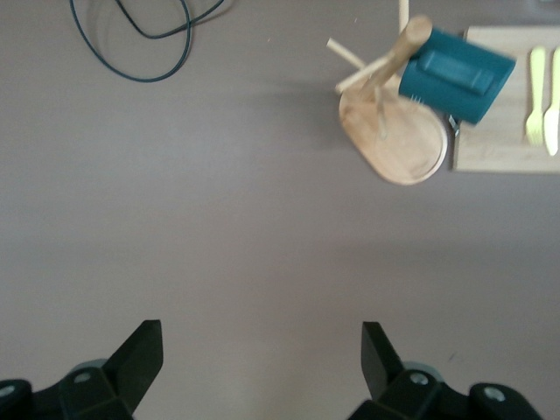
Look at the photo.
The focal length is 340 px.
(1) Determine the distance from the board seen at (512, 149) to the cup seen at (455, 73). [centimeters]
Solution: 33.3 cm.
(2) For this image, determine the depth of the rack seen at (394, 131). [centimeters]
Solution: 59.9 cm.
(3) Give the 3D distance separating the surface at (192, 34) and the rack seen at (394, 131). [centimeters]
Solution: 40.2 cm.
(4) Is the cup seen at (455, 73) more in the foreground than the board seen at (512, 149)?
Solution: Yes.
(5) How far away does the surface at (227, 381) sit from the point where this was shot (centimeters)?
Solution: 68.7 cm.
